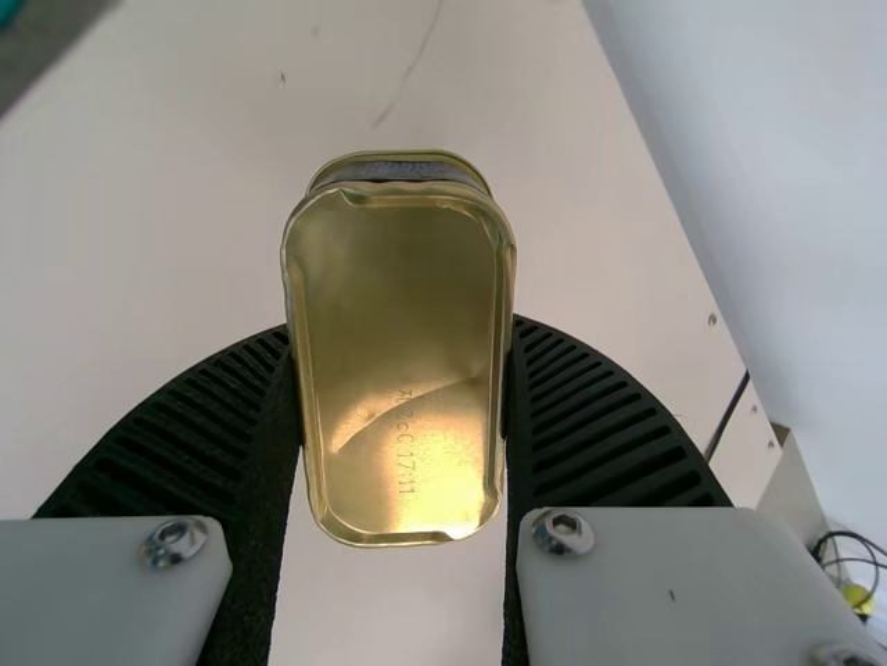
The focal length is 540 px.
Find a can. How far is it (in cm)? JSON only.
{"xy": [398, 255], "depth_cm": 10.9}
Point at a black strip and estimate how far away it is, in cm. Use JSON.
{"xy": [743, 382], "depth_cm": 75.8}
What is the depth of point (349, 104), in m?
0.315
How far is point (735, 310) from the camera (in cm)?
72.8
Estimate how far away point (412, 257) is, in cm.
10.9
